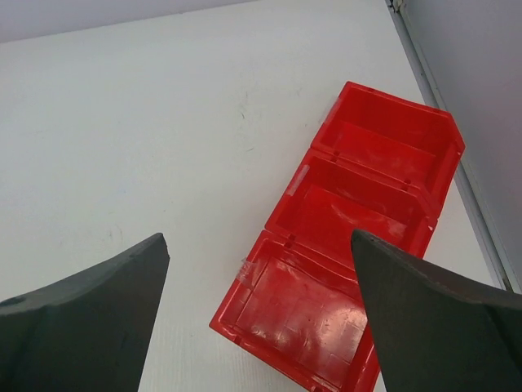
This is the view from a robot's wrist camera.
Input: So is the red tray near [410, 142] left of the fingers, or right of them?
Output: right
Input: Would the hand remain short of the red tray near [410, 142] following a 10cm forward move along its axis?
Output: Yes.
